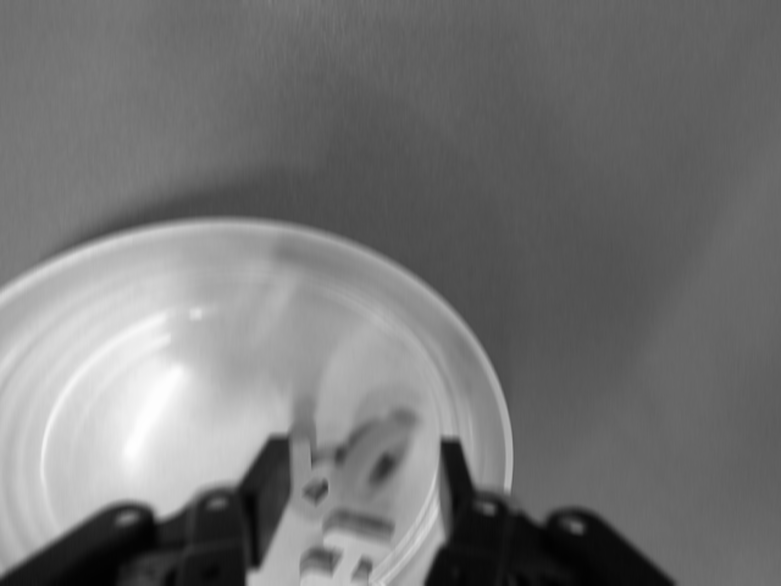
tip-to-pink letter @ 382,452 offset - 6 millimeters to the right / 5 millimeters up / 10 millimeters forward
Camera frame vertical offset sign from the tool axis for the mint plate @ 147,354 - Up
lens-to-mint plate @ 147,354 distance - 162 millimeters
